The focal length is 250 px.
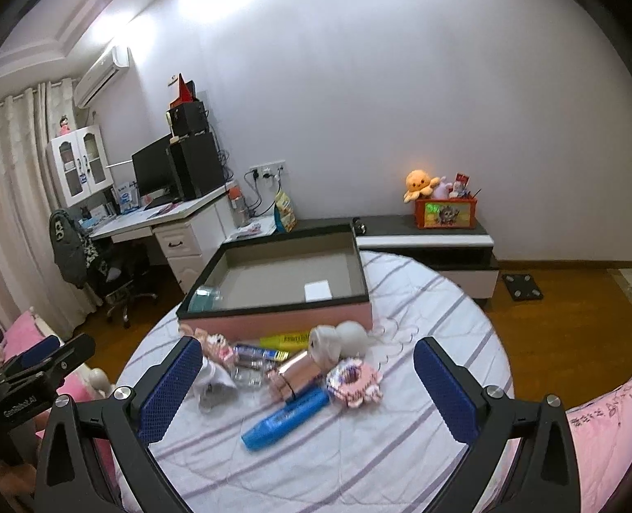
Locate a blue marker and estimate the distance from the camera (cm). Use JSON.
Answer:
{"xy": [287, 415], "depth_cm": 21.7}

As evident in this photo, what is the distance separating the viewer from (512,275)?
129.8cm

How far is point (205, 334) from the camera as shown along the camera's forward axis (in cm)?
29.8

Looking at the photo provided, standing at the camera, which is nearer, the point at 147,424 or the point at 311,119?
the point at 147,424

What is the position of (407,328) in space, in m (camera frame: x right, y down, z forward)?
(0.120, 0.093, 0.307)

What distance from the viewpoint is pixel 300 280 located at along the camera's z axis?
0.447 metres

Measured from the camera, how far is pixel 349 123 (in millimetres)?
1243

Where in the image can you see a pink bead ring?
(355,380)

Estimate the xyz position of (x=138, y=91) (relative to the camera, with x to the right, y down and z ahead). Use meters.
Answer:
(-1.395, -1.357, 1.316)

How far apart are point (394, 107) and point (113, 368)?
2.340 meters

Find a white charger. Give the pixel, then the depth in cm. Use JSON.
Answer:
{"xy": [318, 291], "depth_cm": 37.3}

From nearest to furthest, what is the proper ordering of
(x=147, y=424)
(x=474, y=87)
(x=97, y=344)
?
(x=147, y=424)
(x=474, y=87)
(x=97, y=344)

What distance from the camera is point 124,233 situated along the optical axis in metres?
1.307

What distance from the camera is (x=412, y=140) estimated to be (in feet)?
3.955

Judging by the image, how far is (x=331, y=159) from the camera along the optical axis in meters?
1.372

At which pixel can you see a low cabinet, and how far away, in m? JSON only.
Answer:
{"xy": [426, 237], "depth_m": 1.143}

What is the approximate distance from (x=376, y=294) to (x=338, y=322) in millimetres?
93

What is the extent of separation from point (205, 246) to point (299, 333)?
113.0 cm

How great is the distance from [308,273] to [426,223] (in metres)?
0.965

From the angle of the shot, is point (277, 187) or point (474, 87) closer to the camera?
point (474, 87)

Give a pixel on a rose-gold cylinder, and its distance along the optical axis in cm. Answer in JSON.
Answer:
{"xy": [295, 372], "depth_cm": 24.0}

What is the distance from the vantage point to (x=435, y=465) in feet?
0.482

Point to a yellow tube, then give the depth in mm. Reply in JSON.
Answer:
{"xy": [285, 340], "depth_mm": 314}
